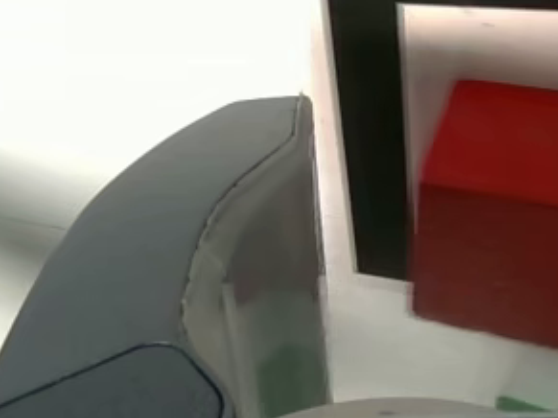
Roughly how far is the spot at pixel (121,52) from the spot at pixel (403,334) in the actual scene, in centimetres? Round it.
12
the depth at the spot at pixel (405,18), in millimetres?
166
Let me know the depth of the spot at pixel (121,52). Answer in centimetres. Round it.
20
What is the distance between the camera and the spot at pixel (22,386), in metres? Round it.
0.08
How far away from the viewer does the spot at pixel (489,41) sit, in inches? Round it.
6
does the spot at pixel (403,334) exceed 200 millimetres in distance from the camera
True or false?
True
